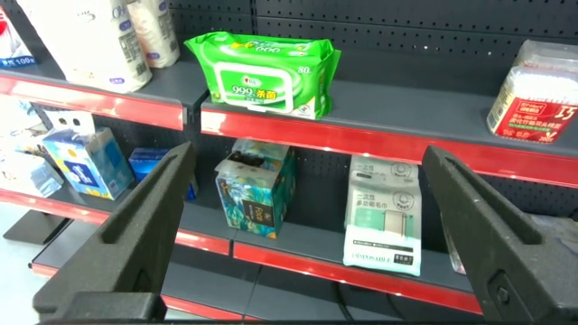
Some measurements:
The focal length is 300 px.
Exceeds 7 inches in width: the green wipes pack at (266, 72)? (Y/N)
N.

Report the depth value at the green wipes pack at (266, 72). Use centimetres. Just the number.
39.5

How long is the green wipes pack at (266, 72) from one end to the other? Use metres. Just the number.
0.187

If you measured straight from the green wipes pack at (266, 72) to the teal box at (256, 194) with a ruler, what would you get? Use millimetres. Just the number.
309

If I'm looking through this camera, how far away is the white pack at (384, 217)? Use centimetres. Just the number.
70.1

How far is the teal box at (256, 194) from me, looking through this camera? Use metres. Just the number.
0.640

